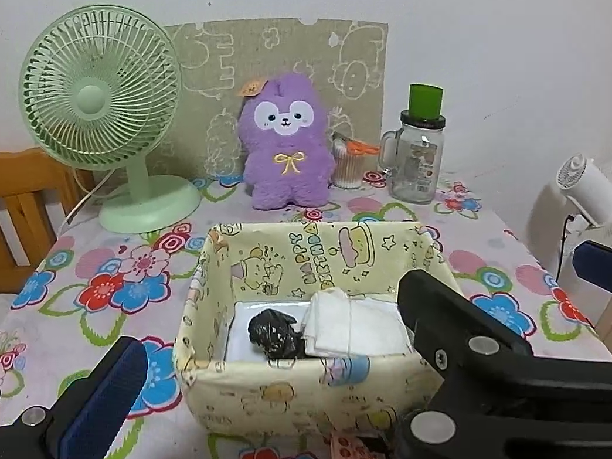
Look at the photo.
(1) Which side of the frame should the arm head for if it wants to avoid the pale green table fan near (100, 77): right or left?
Solution: right
(2) Measured horizontally, which side edge of the photo is a shorter distance from the pale green table fan near (100, 77): right or left?
Solution: left
